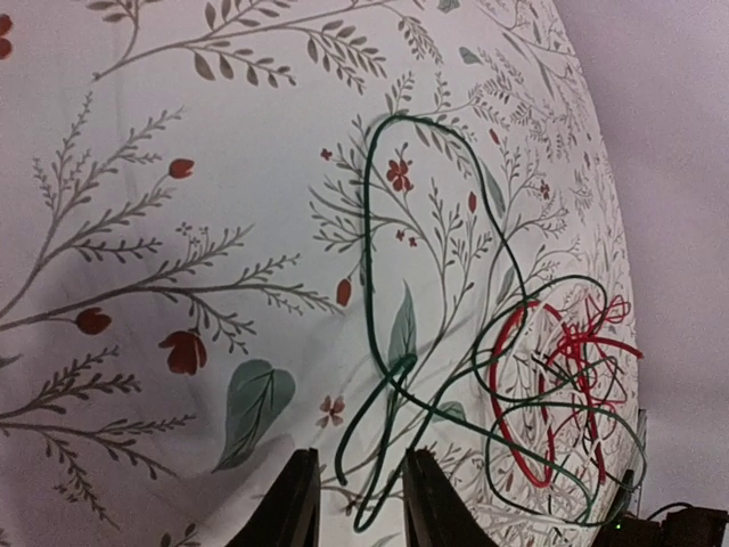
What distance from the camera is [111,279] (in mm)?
78

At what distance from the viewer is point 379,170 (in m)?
0.136

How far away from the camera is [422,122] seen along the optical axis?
15.4 centimetres

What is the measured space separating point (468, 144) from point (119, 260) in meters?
0.156

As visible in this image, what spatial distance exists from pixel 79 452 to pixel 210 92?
0.330 feet

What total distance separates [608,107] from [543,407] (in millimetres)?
395

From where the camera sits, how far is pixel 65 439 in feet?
0.217

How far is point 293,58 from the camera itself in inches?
4.56

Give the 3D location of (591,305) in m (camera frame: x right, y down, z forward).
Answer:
(0.188, 0.031, 0.278)

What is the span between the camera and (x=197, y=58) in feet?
0.310

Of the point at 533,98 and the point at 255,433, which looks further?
the point at 533,98

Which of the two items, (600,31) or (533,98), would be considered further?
(600,31)

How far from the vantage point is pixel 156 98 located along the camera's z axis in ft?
0.285

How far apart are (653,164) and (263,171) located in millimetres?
482

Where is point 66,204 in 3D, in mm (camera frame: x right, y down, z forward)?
(-69, -15, 72)

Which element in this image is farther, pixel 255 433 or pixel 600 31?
pixel 600 31

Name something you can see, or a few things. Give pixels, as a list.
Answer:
- dark wire (367, 275)

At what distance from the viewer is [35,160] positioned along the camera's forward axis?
0.067m
